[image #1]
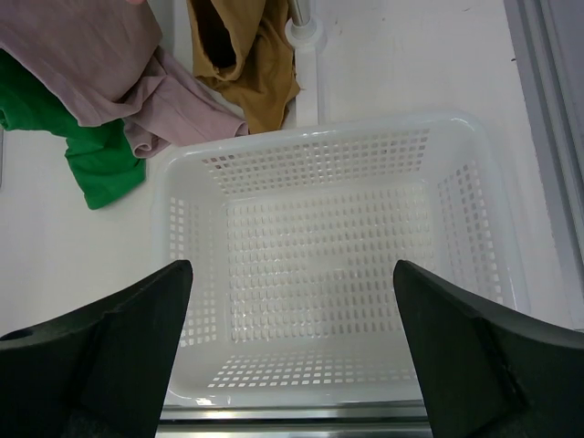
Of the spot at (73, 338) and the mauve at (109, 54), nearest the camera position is the spot at (73, 338).
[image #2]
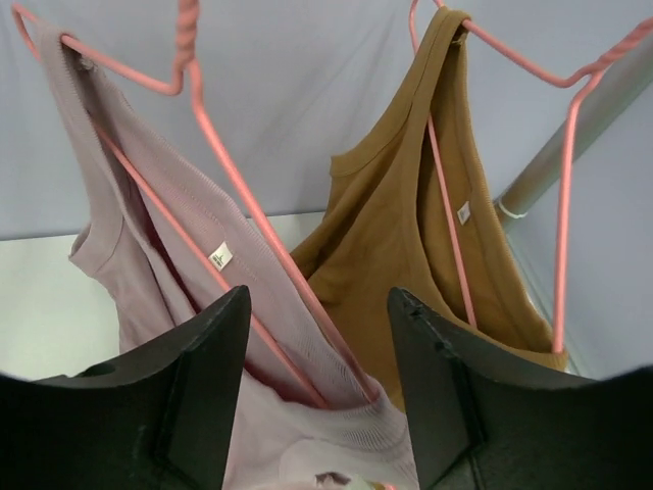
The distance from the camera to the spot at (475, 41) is 43.3 centimeters.
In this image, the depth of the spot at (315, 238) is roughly 49.3 centimeters.
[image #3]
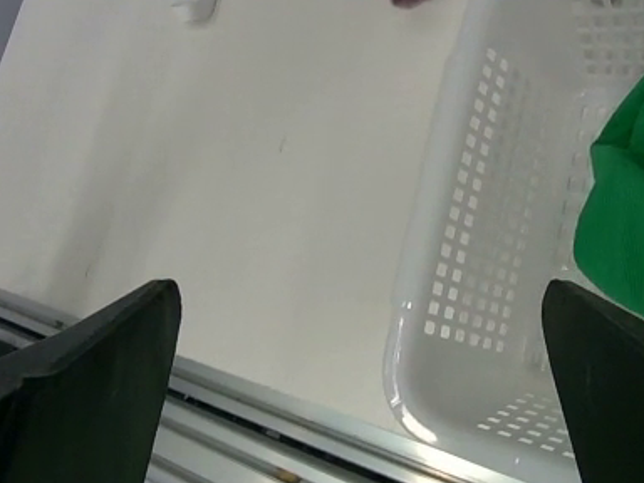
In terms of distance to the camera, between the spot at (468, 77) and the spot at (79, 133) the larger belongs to the spot at (79, 133).
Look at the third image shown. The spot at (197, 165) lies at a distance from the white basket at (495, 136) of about 30.6 centimeters.
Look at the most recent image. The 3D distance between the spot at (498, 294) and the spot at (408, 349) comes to 8.5 centimeters.
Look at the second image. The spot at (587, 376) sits 61.1 centimeters from the camera.
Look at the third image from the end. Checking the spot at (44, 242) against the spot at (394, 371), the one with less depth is the spot at (394, 371).
